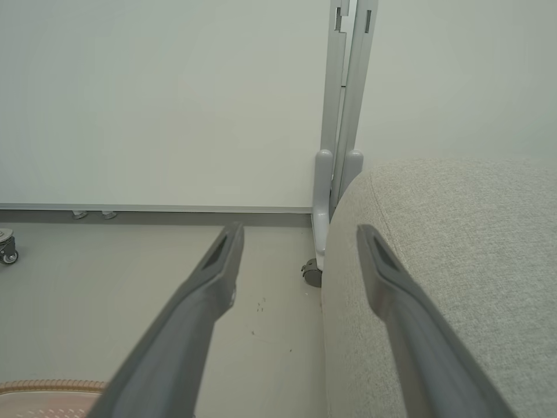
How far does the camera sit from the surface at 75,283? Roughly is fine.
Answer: 64 cm.
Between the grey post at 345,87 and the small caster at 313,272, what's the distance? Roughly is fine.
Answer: 39 cm.
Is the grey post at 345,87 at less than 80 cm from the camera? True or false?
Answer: True.
